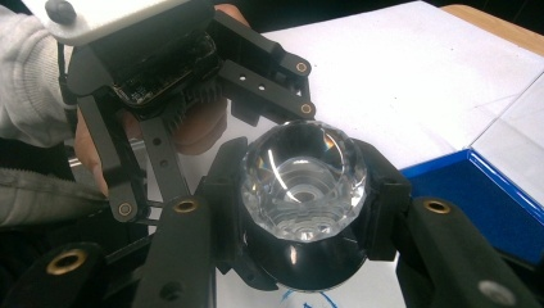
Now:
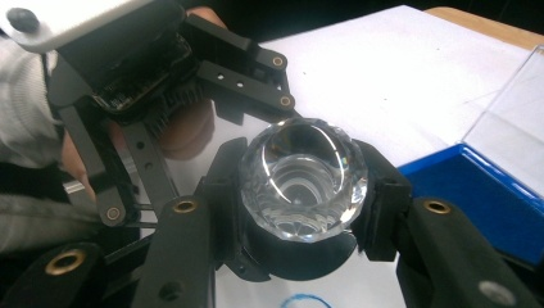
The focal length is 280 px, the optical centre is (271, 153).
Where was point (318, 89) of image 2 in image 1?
[328, 82]
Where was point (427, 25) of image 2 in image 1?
[443, 23]
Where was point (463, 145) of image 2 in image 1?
[471, 151]
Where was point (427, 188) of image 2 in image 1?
[432, 191]
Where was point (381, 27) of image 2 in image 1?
[396, 22]
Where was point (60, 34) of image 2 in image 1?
[96, 28]
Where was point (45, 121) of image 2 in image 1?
[55, 103]
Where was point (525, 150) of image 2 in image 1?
[531, 160]
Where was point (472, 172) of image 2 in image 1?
[477, 178]
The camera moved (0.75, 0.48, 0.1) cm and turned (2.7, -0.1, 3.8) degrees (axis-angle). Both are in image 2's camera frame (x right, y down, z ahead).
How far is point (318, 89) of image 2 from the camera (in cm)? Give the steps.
Same point in image 1: (328, 82)
Lens distortion: small
Without the rotation = (328, 82) rotated by (-2.7, 0.1, -3.8) degrees = (324, 92)
Parallax in x = 324 - 318 = 6 px, too small to triangulate
Estimated depth: about 34.8 cm
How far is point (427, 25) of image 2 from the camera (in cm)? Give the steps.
Same point in image 1: (443, 23)
Lens distortion: small
Without the rotation = (443, 23) rotated by (-2.7, 0.1, -3.8) degrees = (432, 28)
Parallax in x = 432 - 427 = 5 px, too small to triangulate
Estimated depth: about 44.7 cm
